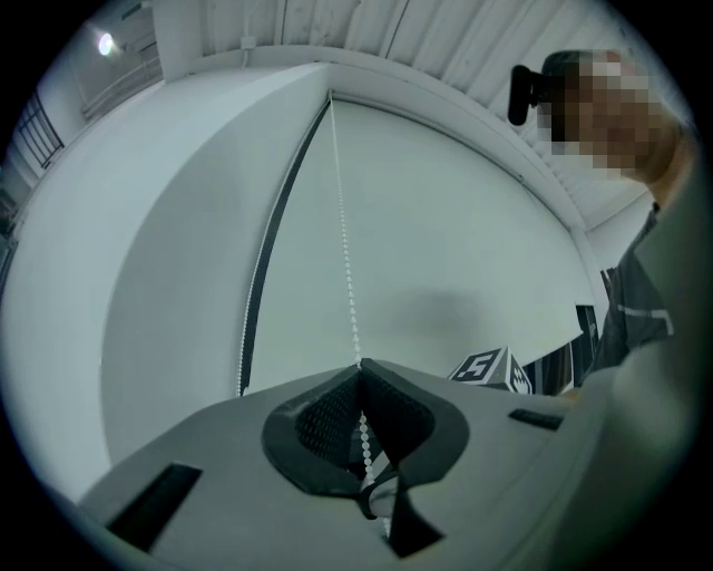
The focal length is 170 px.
Find how much deeper the spot at 406,138 is than the blind at 447,223 in this image.
Around 17.7 cm, I think.
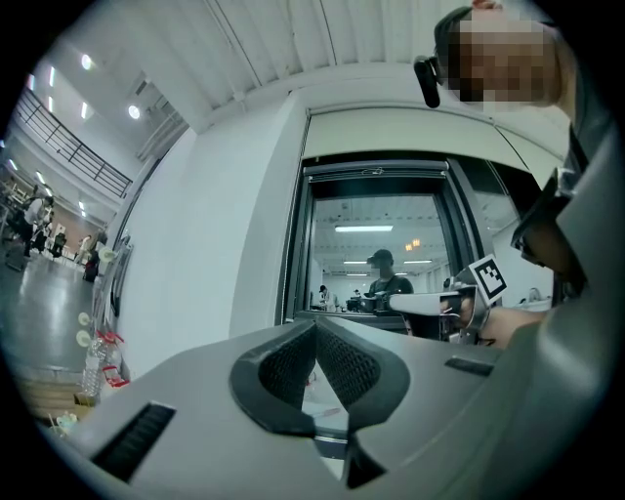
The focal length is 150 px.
Find how much deeper the spot at 356,141 is than the spot at 247,206 in this image.
Around 26.9 cm, I think.
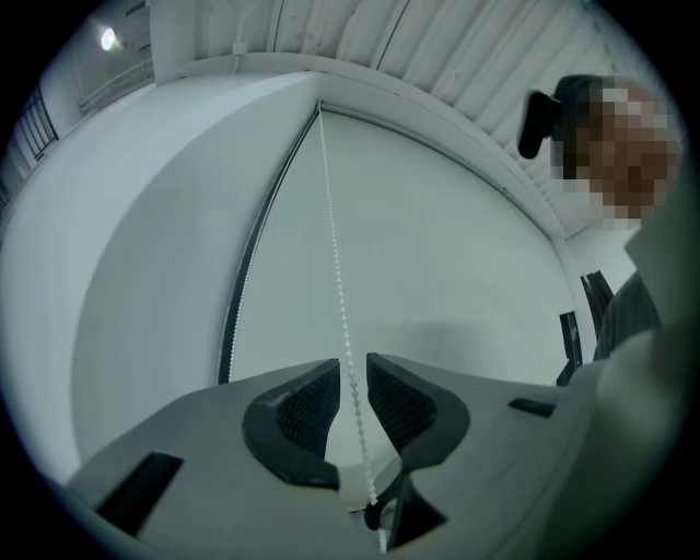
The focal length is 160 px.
Find how much deeper the spot at 483,317 is than the spot at 413,346 in this image.
Around 8.7 cm, I think.
